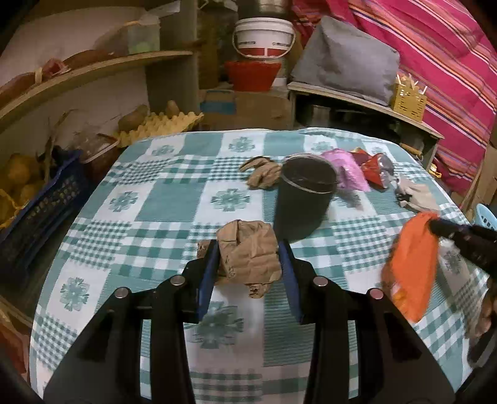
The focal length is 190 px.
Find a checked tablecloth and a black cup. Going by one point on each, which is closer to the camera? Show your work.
Checked tablecloth: at (174, 199), depth ≈ 24.2 cm
Black cup: at (306, 199), depth ≈ 15.7 cm
Comparison: 15.7 < 24.2
Closer: black cup
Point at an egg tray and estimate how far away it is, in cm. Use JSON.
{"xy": [164, 124], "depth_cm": 61.1}
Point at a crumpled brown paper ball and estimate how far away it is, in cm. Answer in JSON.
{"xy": [246, 256], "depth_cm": 10.1}
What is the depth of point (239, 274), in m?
0.10
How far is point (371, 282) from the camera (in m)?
0.15
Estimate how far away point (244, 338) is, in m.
0.12
